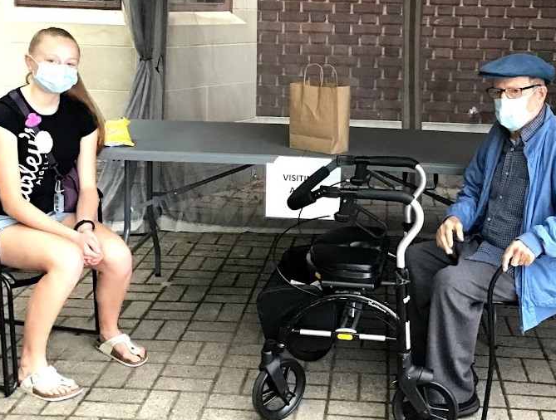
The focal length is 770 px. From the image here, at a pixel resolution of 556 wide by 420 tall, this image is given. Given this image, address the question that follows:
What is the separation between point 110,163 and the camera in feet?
15.1

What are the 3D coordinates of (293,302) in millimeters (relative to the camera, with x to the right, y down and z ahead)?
(54, 314, 2613)

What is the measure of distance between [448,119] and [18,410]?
2.97 meters

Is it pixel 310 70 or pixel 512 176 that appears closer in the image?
pixel 512 176

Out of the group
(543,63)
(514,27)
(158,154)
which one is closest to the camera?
(543,63)

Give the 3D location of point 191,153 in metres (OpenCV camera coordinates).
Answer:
(-0.36, -0.23, 3.18)

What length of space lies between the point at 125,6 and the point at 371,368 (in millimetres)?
2636

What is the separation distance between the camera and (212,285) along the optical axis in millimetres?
3920

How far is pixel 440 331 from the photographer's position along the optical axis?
249 centimetres

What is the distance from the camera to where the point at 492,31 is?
447 centimetres

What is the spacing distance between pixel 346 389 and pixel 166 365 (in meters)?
0.72

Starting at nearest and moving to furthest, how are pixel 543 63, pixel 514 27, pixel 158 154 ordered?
pixel 543 63, pixel 158 154, pixel 514 27

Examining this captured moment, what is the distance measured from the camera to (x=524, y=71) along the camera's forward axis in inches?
96.6

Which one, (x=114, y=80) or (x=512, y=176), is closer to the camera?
(x=512, y=176)

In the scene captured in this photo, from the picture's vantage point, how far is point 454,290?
8.07ft

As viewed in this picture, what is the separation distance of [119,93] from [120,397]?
2.76 meters

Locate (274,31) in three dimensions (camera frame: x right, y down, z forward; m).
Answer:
(-0.02, -1.06, 4.56)

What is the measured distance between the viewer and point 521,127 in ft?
8.32

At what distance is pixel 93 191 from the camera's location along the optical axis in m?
3.00

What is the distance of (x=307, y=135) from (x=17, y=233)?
1179 millimetres

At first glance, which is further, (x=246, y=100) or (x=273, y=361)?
(x=246, y=100)

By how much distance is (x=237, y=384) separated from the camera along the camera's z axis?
2869 mm

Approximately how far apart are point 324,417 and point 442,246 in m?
0.72
